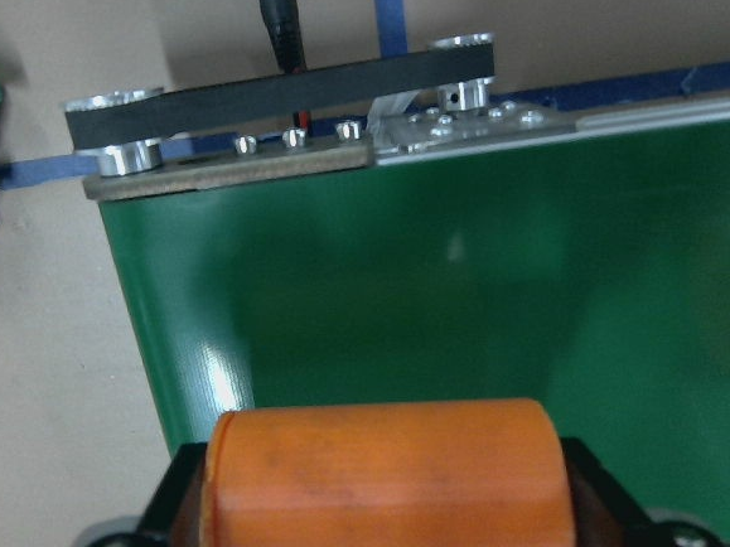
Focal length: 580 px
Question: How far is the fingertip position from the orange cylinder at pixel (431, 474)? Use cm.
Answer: 3.6cm.

